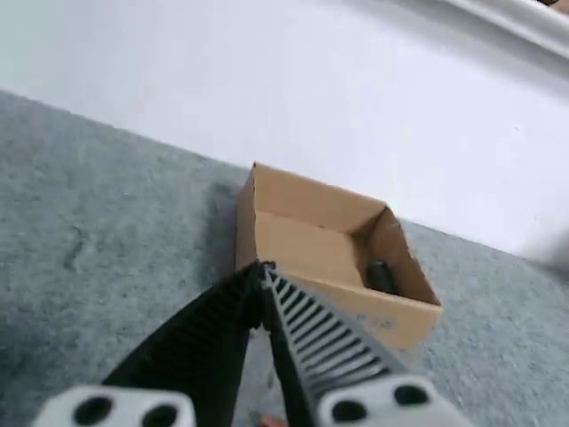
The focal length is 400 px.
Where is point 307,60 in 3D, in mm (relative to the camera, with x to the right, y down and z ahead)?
(23, -160, 424)

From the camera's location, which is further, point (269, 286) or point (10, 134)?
point (10, 134)

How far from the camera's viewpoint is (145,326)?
0.851 ft

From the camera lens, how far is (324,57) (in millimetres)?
424

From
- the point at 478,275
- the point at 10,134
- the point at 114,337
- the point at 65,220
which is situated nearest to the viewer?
the point at 114,337

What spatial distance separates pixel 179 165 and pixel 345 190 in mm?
182

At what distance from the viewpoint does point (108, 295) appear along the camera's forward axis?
26.9 centimetres

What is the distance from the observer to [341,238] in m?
0.44

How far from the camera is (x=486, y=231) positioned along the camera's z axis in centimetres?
55.8

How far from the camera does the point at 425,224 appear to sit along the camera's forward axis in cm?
54.5

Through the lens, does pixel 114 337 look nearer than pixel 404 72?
Yes

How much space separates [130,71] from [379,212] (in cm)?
30.1

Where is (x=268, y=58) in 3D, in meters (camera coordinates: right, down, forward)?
(-0.017, -0.161, 0.421)

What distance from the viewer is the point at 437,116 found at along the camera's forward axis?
0.47 m

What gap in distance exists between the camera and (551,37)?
41.2 centimetres

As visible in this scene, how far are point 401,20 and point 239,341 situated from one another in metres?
0.40

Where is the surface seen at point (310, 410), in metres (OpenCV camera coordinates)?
(0.005, 0.037, 0.076)

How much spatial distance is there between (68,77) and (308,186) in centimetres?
27.3

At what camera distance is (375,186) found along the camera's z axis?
510 mm

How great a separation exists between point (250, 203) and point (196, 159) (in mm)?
135

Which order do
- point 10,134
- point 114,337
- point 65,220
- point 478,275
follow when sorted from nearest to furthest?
point 114,337 < point 65,220 < point 10,134 < point 478,275

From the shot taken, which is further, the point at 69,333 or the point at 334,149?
the point at 334,149

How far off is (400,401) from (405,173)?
451mm
